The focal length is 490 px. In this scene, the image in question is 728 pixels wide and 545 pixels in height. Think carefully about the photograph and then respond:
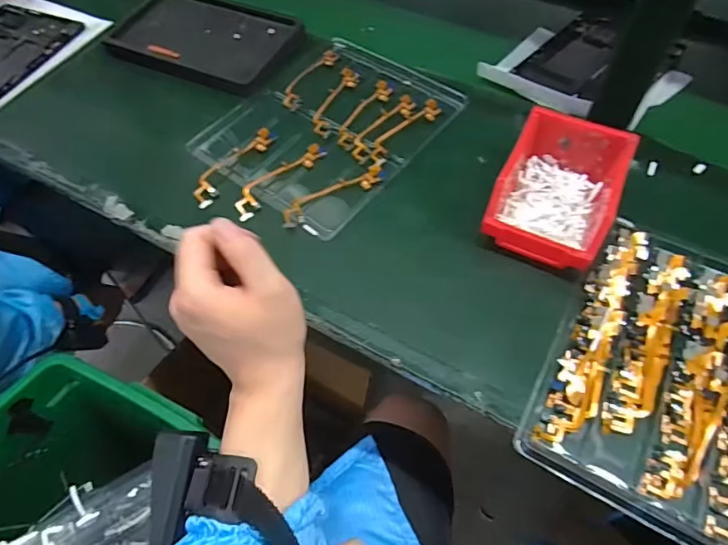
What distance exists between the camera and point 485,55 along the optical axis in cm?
74.3

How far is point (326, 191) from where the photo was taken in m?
0.539

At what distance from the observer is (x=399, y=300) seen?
459 mm

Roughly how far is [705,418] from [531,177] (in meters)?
0.286

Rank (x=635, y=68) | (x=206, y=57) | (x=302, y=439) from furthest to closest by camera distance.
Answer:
(x=206, y=57)
(x=635, y=68)
(x=302, y=439)

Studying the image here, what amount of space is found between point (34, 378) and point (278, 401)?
437 millimetres

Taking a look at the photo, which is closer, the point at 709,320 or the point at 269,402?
the point at 269,402

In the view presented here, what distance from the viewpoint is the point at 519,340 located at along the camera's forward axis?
43.2cm

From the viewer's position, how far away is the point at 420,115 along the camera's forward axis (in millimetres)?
605

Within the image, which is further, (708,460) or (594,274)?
(594,274)

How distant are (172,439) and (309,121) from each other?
1.368 feet

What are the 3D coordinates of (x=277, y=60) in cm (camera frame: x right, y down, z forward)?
(-11.9, -29.2, 66.7)

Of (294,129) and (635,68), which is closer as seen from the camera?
(635,68)

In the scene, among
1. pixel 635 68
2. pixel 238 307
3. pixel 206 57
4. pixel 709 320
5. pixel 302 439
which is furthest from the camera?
pixel 206 57

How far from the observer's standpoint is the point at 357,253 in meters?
0.491

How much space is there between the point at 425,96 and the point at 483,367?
14.79 inches

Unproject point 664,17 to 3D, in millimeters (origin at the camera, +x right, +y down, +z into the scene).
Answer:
(279, -236, 451)

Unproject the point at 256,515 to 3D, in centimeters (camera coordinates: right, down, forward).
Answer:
(-6.1, 13.8, 27.5)

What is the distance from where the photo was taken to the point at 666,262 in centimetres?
47.7

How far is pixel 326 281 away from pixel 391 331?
3.25 inches

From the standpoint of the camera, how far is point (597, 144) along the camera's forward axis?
0.500m

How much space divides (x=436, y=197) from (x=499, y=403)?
0.736 feet

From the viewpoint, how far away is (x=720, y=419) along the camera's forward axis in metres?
0.392
